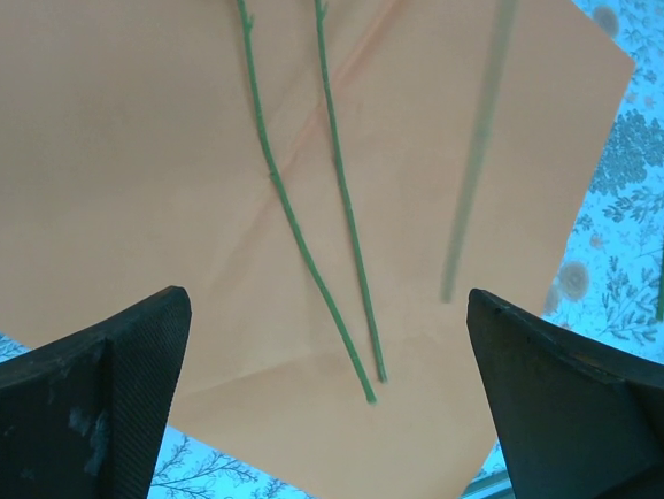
If x were measured leftward from the right edge, which of the paper seen at (114, 178) and the image centre would have the higher x, the object or the centre?
[A] the centre [B] the object
Answer: [B] the object
If the paper seen at (114, 178) had to be moved to sit on the centre marker, should it go right or left?
[A] left [B] right
Answer: [B] right
Would at least one of these be false in the camera view: 'the stem seen at (247, 20) is right of the gripper', 'the gripper is left of the stem seen at (247, 20)'?
[A] no [B] yes
Answer: [B] yes
